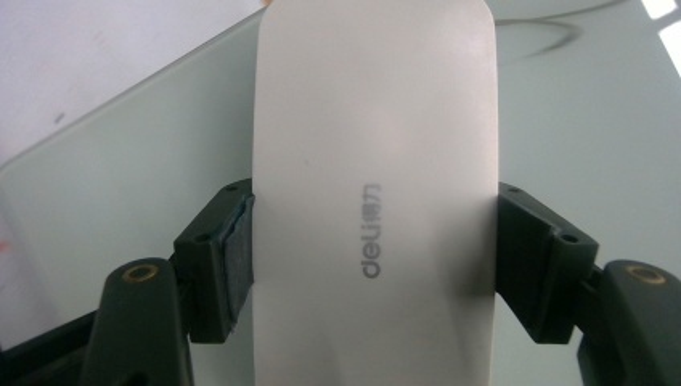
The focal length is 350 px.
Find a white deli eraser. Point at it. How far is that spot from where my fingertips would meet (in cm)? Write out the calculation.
Where the fingertips would meet: pixel (367, 213), depth ≈ 11.2 cm
White deli eraser: pixel (376, 153), depth ≈ 8.6 cm
Forward = object depth − fingertip depth = 8.6 − 11.2 = -2.6 cm
Right of the fingertips ≈ 0.0 cm
Down from the fingertips ≈ -1.6 cm
Straight-line distance = √(forward² + right² + down²) = √((-2.6)² + 0.0² + (-1.6)²) = 3.1 cm
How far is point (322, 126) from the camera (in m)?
0.087
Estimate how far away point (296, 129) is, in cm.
8.7
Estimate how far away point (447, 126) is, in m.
0.086
